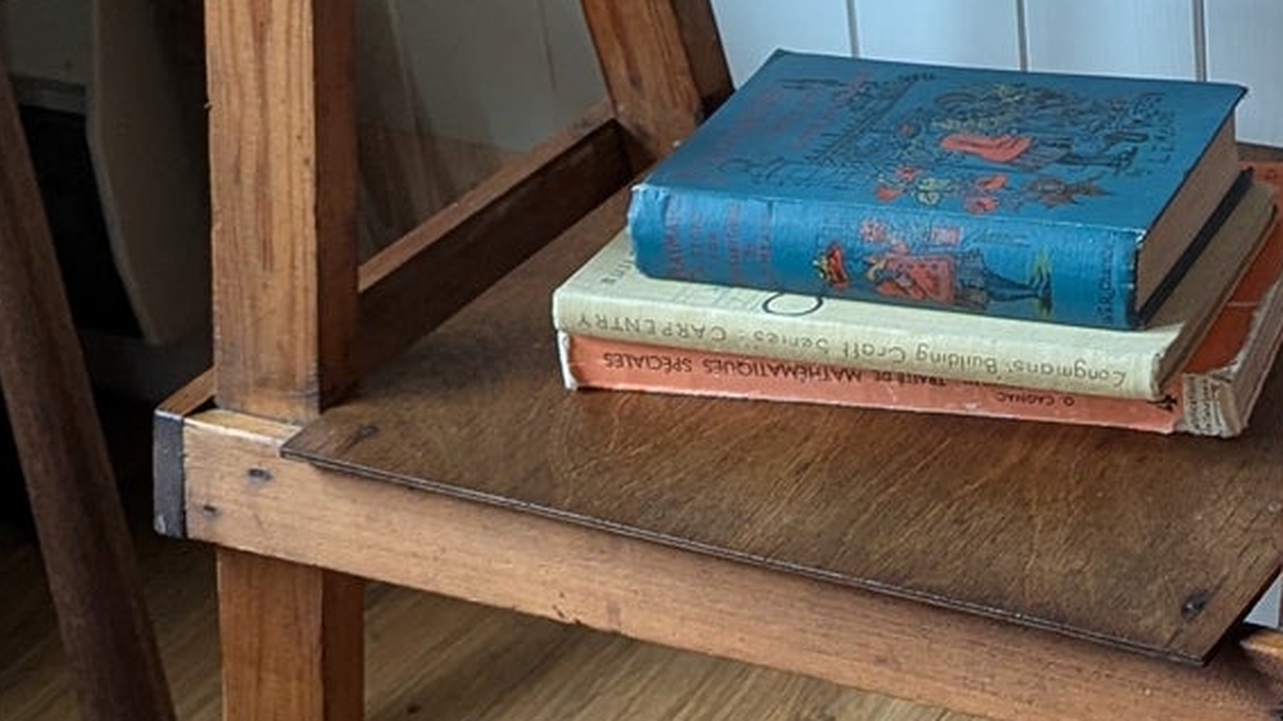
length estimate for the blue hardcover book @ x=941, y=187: 19 cm.
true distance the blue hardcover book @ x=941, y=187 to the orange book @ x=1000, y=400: 7 cm.
